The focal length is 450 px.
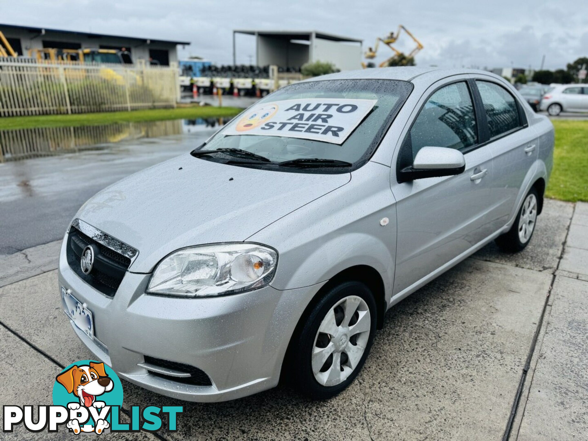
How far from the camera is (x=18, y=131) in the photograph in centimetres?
1239

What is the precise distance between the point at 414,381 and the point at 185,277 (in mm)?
1459

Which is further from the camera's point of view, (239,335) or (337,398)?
(337,398)

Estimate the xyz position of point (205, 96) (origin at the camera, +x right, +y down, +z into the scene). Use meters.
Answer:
(-6.58, -9.20, 33.41)

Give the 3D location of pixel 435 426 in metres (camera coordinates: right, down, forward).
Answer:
(0.70, 1.01, 2.21)

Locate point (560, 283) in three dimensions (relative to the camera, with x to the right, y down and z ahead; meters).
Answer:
(2.23, 0.53, 3.77)

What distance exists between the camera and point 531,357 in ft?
9.04

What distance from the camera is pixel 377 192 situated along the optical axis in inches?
95.0

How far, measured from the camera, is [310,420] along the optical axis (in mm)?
2256

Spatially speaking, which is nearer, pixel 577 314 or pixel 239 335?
pixel 239 335

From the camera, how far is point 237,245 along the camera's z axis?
193 cm

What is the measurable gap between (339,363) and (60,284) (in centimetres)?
155

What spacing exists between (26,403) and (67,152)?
8.34 m

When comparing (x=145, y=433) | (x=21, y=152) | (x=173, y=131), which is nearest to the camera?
(x=145, y=433)

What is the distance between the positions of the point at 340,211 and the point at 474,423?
1236 mm

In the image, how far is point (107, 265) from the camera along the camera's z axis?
2104 millimetres

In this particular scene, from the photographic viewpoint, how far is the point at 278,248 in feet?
6.38

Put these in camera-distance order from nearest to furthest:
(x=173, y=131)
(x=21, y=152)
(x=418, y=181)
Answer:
(x=418, y=181), (x=21, y=152), (x=173, y=131)

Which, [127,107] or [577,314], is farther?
[127,107]

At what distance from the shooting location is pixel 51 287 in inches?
141

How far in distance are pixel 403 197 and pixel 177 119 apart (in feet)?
49.9

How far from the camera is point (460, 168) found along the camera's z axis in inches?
101

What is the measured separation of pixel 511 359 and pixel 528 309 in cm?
74
